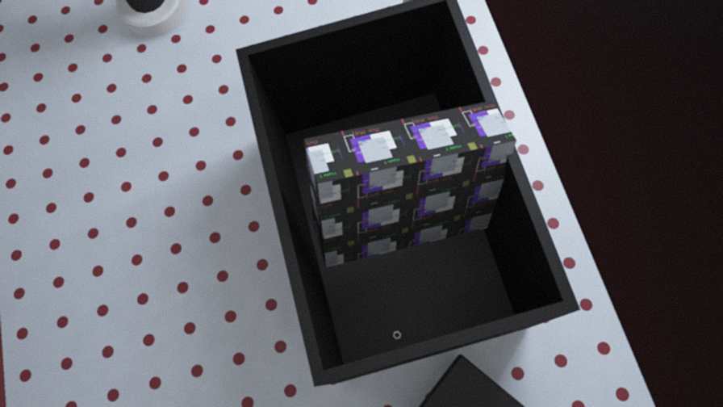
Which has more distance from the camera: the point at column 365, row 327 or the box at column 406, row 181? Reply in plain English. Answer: The point at column 365, row 327, by depth.
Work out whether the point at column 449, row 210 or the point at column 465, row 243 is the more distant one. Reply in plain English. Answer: The point at column 465, row 243, I'd say.
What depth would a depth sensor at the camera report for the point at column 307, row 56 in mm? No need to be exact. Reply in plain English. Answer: The camera is 651 mm from the point at column 307, row 56.
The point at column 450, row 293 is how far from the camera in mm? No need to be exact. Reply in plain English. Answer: 736 mm, roughly.
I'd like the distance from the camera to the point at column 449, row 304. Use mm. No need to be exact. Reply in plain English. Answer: Looks like 732 mm.
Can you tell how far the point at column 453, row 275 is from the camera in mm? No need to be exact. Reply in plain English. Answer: The point at column 453, row 275 sits about 743 mm away.
